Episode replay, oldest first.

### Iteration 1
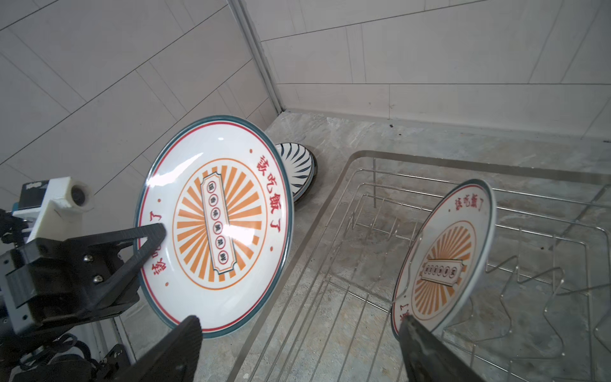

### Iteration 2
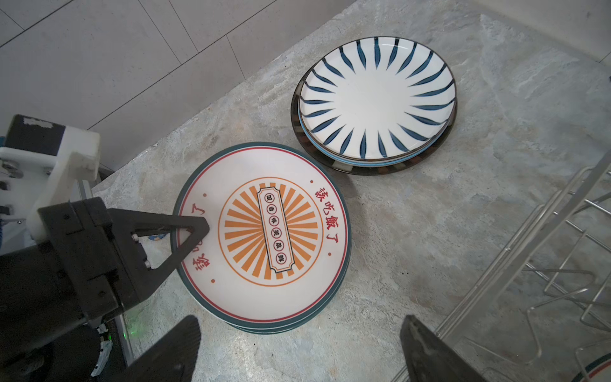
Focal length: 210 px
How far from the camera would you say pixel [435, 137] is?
From where the picture was taken, pixel [435, 137] is about 25.6 cm away.

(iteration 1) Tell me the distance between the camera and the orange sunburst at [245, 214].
The photo places the orange sunburst at [245, 214] at a depth of 18.9 cm.

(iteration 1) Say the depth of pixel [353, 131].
The camera is separated from pixel [353, 131] by 55.9 cm.

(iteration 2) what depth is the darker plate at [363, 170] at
The darker plate at [363, 170] is at a depth of 27.7 cm.

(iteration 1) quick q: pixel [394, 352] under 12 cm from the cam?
nope

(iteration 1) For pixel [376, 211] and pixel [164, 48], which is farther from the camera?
From the camera's viewpoint, the farther of pixel [376, 211] and pixel [164, 48] is pixel [164, 48].

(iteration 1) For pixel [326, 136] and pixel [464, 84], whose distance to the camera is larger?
Depth comparison of pixel [326, 136] and pixel [464, 84]: the farther is pixel [326, 136].

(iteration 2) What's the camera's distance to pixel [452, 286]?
Pixel [452, 286] appears at a camera distance of 23.6 cm.

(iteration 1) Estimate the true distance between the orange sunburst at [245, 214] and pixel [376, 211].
Taking depth into account, the orange sunburst at [245, 214] and pixel [376, 211] are 29.7 cm apart.

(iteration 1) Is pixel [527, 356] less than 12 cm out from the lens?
nope

